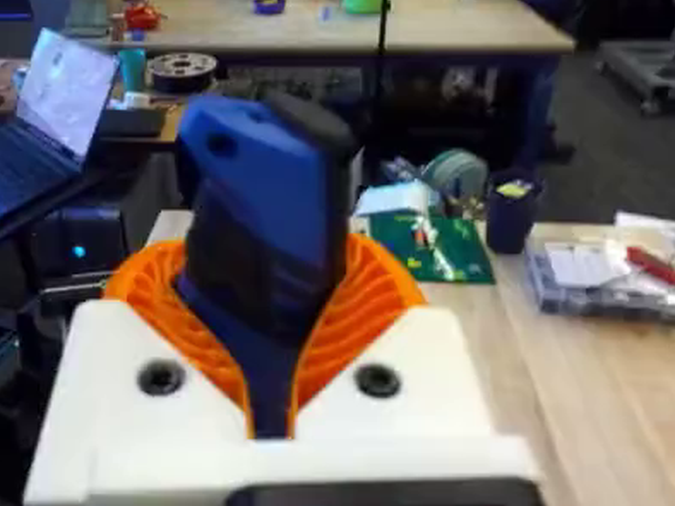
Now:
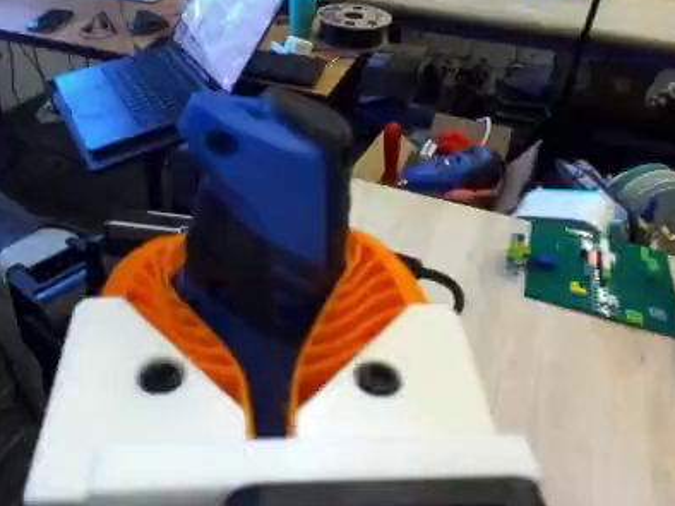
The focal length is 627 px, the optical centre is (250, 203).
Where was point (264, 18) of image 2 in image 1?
[104, 83]
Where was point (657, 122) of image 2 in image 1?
[453, 112]
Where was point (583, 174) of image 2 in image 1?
[401, 169]
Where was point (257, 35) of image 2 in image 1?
[101, 100]
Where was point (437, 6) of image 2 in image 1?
[253, 42]
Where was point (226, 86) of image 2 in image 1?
[80, 151]
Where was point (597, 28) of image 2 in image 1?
[389, 42]
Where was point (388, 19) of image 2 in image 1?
[213, 63]
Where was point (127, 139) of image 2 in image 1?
out of view
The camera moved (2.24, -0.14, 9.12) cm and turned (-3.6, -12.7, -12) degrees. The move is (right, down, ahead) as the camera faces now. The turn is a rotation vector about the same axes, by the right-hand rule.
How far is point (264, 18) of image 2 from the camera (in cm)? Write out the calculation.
Match in image 1: (104, 83)
Lens distortion: small
With the camera's turn undone = (104, 83) rotated by (3.6, 12.7, 12) degrees = (275, 32)
Parallax in y = 32 - 18 = 14 px
Pixels from centre = 32 - 203 = -171 px
Depth = (focal length * move down - pixels from centre * move ahead) / parallax = (627 * (-0.14) - (-171) * 9.12) / 14 = (-87.78 - (-1559.52)) / 14 = 1471.74 / 14 = 105.1 cm
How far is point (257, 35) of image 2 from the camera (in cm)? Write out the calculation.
Match in image 1: (101, 100)
Lens distortion: small
With the camera's turn undone = (101, 100) rotated by (3.6, 12.7, 12) degrees = (269, 48)
Parallax in y = 48 - 35 = 13 px
Pixels from centre = 48 - 203 = -155 px
Depth = (focal length * move down - pixels from centre * move ahead) / parallax = (627 * (-0.14) - (-155) * 9.12) / 13 = (-87.78 - (-1413.6)) / 13 = 1325.82 / 13 = 102.0 cm
